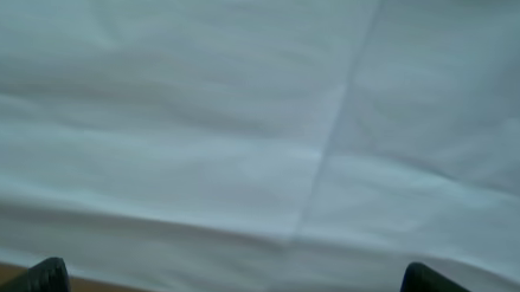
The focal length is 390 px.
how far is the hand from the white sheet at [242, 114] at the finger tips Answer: I'd put it at 31.0 cm.
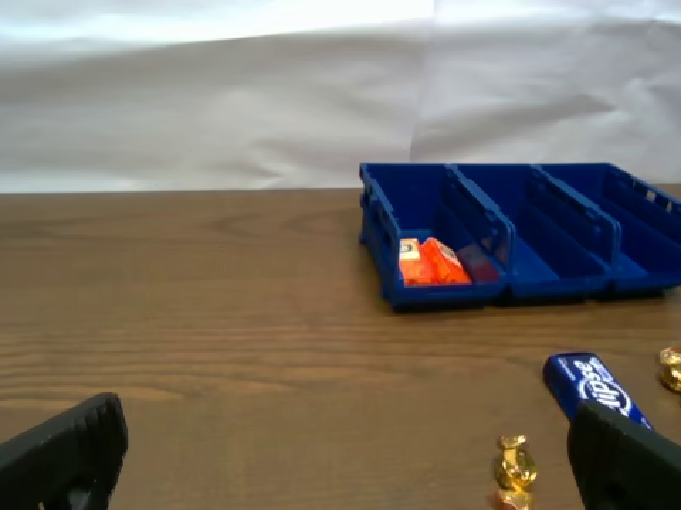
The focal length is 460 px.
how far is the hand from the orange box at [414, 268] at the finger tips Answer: I'd put it at 32.0 cm.
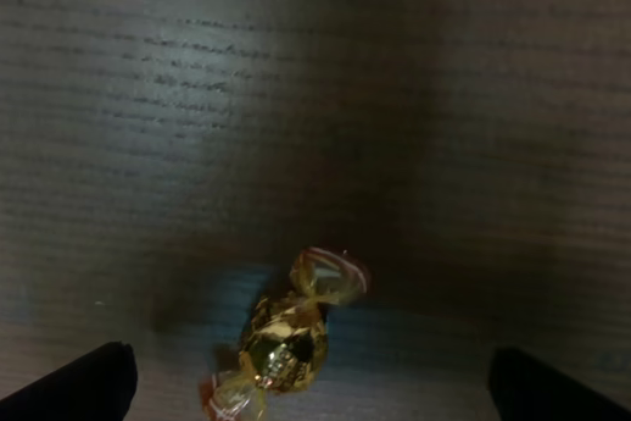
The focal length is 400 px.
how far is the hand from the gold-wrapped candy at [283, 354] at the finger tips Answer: I'd put it at 1.0 cm.
